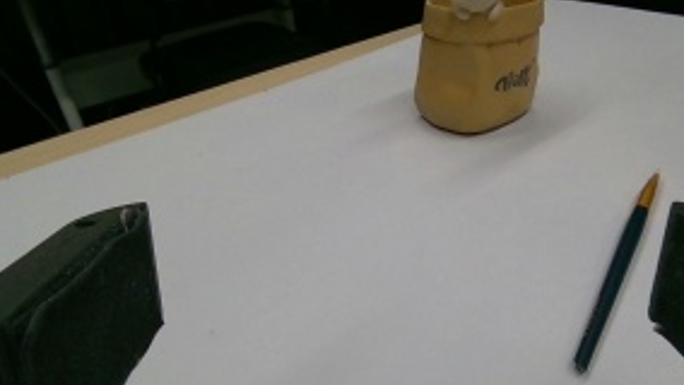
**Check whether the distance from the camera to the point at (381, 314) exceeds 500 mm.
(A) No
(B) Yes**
A

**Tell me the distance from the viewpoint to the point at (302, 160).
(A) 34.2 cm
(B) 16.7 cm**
A

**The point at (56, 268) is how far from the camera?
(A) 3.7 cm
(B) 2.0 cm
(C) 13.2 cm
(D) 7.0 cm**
D

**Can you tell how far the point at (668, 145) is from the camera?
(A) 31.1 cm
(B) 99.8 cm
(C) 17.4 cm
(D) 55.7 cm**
A

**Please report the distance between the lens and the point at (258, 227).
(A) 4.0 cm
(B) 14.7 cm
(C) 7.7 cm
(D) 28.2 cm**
D

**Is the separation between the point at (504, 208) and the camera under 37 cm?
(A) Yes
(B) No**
A

